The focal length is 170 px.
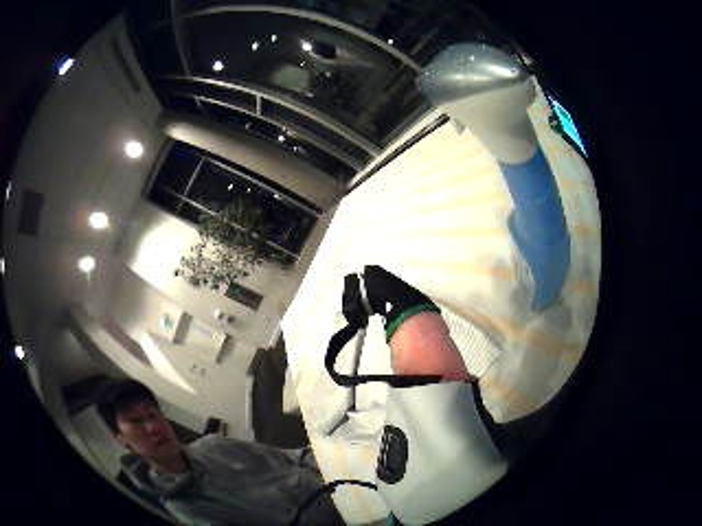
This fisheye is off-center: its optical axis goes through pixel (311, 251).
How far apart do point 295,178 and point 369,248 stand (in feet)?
8.082

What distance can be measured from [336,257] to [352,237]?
4.34 inches

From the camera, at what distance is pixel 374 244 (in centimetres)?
49.6

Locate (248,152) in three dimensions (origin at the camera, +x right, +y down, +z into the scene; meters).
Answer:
(-0.982, -1.569, 2.343)

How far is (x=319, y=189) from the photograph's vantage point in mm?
2740

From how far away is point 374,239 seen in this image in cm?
50.9

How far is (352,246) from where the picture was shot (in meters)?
0.634

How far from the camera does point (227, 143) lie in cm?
222.2

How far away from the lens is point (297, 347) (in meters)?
0.614

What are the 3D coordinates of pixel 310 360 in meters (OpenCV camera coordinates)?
(-0.003, 0.341, 0.472)

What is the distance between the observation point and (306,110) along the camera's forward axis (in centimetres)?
176.5

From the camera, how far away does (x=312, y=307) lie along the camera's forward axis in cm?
69.0

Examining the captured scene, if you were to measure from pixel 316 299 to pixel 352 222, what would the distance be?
1.267 ft

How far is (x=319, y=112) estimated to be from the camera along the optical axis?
1808 mm

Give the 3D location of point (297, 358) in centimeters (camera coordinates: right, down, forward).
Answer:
(-5.2, 39.5, 55.8)
